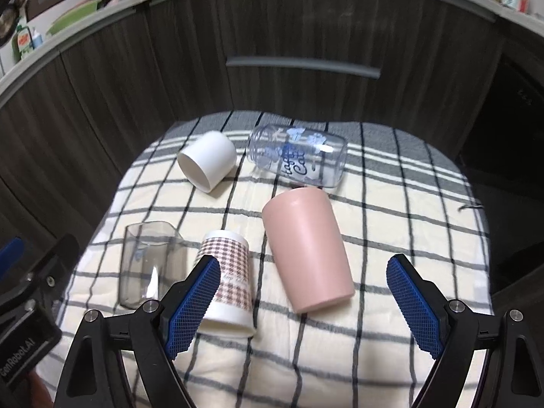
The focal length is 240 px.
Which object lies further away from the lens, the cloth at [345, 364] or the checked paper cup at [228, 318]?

the cloth

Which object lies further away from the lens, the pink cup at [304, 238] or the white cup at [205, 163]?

the white cup

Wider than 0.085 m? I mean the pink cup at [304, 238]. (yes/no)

no

